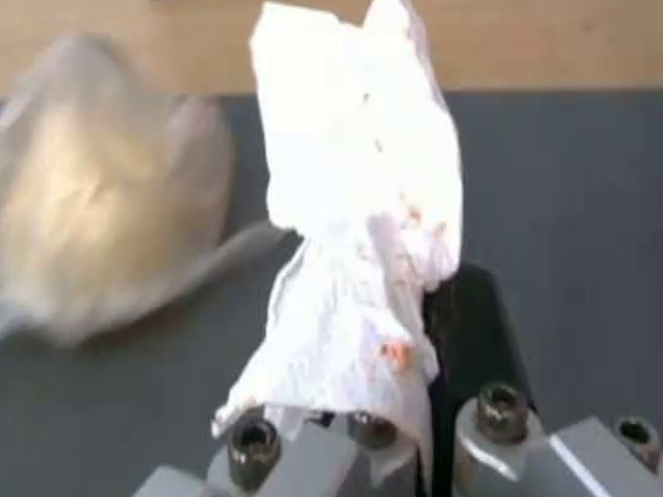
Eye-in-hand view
the point at (274,495) z-depth:
7 cm
camera-nearest of the crumpled white tissue at (363,222) and the point at (173,331):
the crumpled white tissue at (363,222)
farther one between the point at (481,202) and the point at (437,11):
the point at (437,11)
